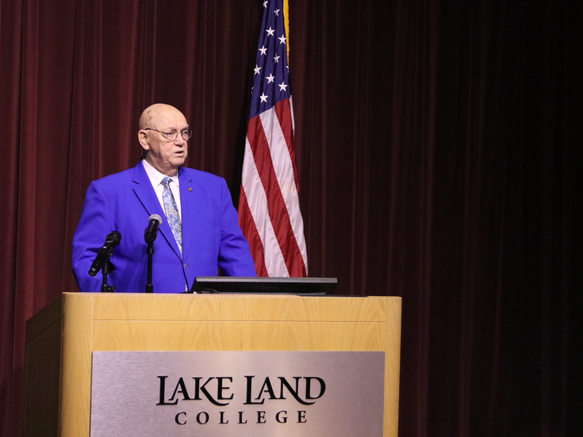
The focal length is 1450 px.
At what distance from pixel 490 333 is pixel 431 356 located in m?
0.52

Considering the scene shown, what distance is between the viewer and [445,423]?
9.86 metres

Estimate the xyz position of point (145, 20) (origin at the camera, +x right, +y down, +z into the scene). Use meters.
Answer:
(-0.88, -1.19, 8.70)

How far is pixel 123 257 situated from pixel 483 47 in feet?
15.9

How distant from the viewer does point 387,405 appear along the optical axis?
3.54m

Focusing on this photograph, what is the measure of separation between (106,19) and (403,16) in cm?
230

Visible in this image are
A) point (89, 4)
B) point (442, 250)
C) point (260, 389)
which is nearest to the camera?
point (260, 389)

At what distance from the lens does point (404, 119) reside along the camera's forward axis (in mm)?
9863

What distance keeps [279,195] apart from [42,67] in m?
1.56

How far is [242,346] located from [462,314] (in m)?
6.72

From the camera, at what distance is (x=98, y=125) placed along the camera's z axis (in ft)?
27.4

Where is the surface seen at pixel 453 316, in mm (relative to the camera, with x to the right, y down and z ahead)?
(1114, 672, 9974)

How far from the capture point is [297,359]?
343cm

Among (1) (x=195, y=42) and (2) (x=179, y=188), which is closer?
(2) (x=179, y=188)

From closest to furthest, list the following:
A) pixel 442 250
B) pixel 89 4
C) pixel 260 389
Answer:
pixel 260 389
pixel 89 4
pixel 442 250

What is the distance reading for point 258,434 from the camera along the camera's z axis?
3.38m

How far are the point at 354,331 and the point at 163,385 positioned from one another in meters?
0.52

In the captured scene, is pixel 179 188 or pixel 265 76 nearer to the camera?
pixel 179 188

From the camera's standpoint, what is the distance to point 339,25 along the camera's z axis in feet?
31.5

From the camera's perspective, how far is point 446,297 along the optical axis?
32.7ft

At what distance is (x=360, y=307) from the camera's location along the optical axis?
356 centimetres

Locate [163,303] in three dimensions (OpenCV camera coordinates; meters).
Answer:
(-0.30, 0.20, 3.34)

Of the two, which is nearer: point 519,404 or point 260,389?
point 260,389
